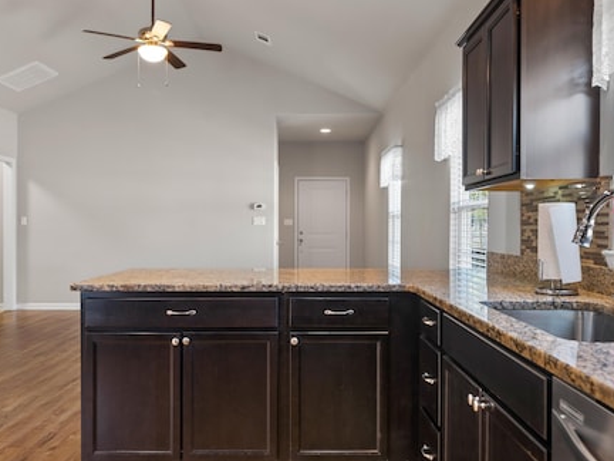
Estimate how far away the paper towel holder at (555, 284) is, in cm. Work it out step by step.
Endpoints: (535, 289), (579, 289)
Physical size ≈ 17.1 cm
Size in the image = 579 − 535 = 44 px
Focal length ≈ 510 px
Depth = focal length × physical size ÷ size in the image = 510 × 17.1 ÷ 44 = 198.2 cm
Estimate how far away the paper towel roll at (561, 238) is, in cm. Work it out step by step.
Endpoints: (558, 202), (562, 283)
Physical size ≈ 32.0 cm
Size in the image = √((562 − 558)² + (283 − 202)²) = 81 px
Depth = focal length × physical size ÷ size in the image = 510 × 32.0 ÷ 81 = 201.5 cm
